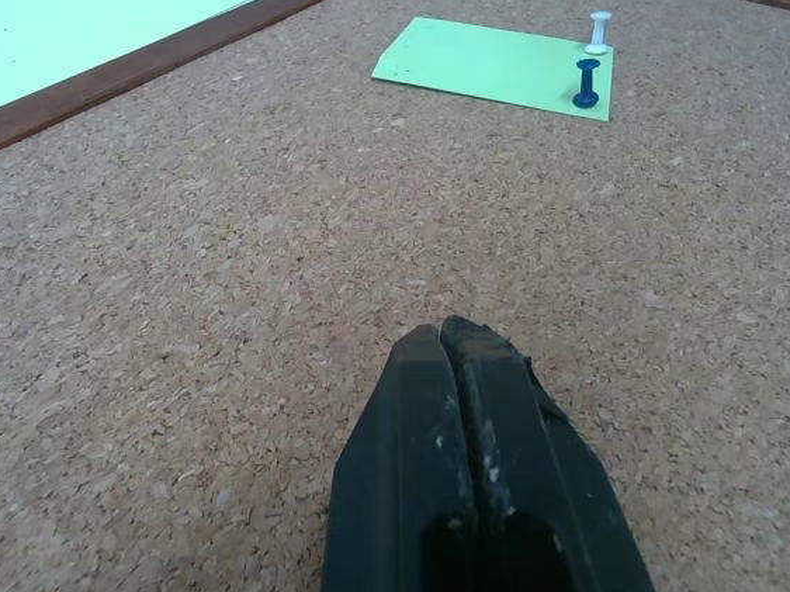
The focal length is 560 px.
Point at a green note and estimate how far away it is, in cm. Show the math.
Position in the image: (525, 69)
Endpoints: (392, 44), (611, 85)
Span in pixels = √((611 − 392)² + (85 − 44)²) = 223 px
Real span ≈ 7.2 cm
Depth = focal length × real span ÷ span in pixels = 560 × 7.2 ÷ 223 = 18.1 cm
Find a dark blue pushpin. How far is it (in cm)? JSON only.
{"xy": [586, 97], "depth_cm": 16.2}
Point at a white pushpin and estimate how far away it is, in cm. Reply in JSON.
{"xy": [596, 48], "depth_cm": 18.5}
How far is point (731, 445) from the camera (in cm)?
9.4
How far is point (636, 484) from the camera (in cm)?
9.0
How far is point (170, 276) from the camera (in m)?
0.118
